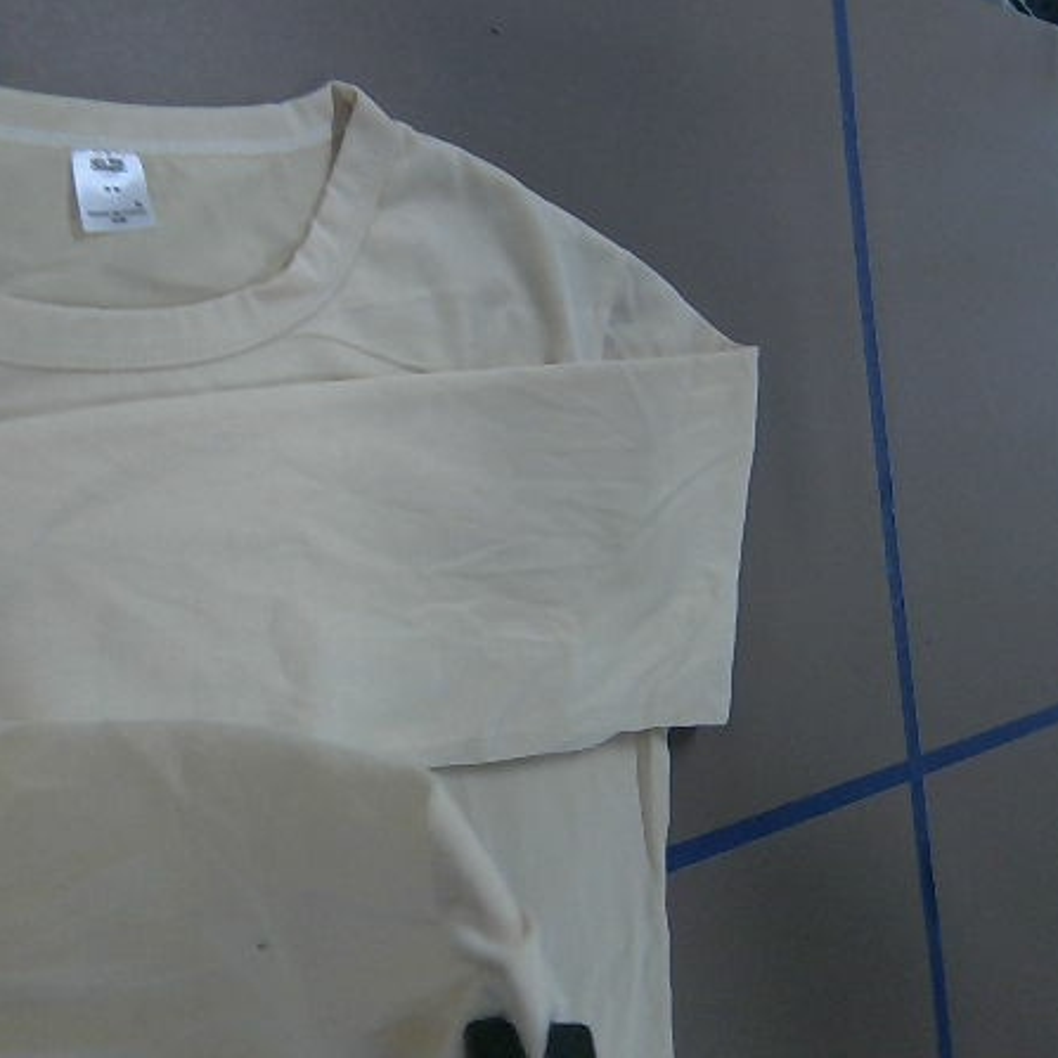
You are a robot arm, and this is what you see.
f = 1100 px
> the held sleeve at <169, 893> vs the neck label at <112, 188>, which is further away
neck label
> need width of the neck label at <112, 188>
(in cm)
2.0
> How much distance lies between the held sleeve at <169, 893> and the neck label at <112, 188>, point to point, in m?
0.201
